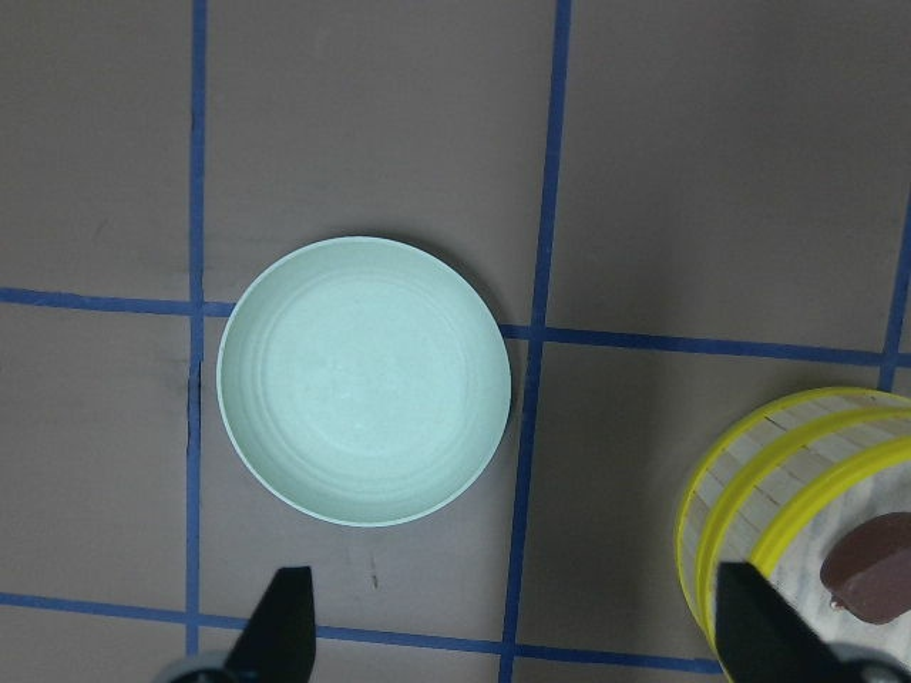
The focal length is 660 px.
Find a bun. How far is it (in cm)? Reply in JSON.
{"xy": [871, 568], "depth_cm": 36.5}
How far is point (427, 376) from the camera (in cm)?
46.8
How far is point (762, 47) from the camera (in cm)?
43.2
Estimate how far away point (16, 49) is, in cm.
45.5
